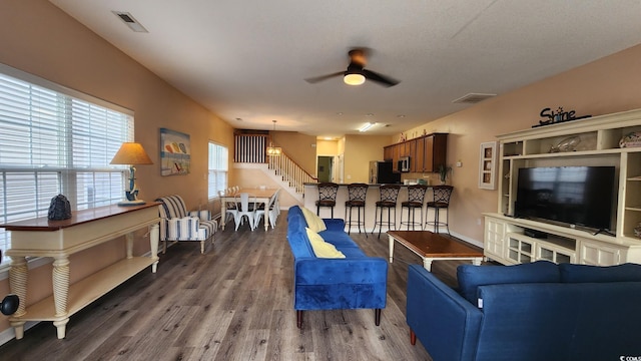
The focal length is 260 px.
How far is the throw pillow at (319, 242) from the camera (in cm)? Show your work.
Endpoints: (305, 228), (344, 257)
Actual span ≈ 47.1 cm
Span in pixels = sqrt((344 - 305)^2 + (257 - 228)^2) = 49 px
Depth = focal length * actual span / span in pixels = 260 * 47.1 / 49 = 249.9 cm
